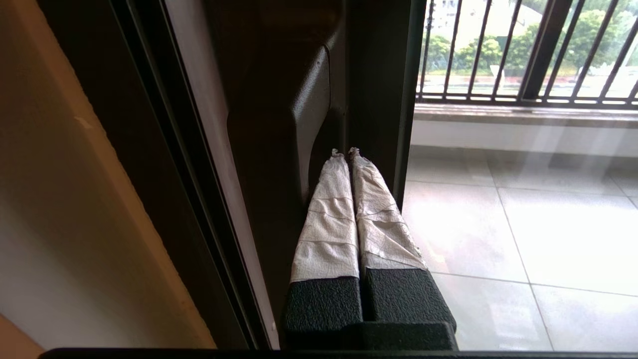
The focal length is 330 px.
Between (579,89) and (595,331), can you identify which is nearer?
(595,331)

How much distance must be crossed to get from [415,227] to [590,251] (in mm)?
775

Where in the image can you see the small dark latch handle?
(310, 117)

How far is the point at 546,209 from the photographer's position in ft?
5.502

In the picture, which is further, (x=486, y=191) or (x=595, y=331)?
(x=486, y=191)

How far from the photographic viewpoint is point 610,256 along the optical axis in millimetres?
1435

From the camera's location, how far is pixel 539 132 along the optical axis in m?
1.867

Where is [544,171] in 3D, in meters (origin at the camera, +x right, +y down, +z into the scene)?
(1.329, -0.070, 1.893)

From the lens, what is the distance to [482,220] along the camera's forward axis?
164.4 cm

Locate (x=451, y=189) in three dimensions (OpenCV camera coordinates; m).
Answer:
(0.757, 0.034, 1.839)

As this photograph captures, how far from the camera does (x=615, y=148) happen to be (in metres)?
1.824

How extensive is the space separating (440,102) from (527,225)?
87.9 centimetres

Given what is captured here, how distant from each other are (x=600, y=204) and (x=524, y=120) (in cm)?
58.0

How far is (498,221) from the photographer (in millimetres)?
1632

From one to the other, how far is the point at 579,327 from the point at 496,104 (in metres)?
1.333

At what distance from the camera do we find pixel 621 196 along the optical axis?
1.723 m

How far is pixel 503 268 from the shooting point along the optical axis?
4.643 feet
